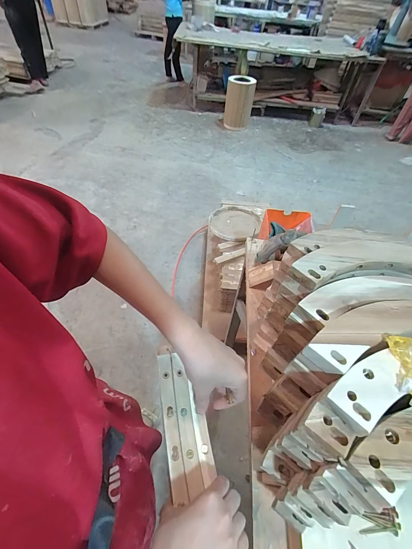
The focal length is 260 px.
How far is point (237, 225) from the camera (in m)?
1.51
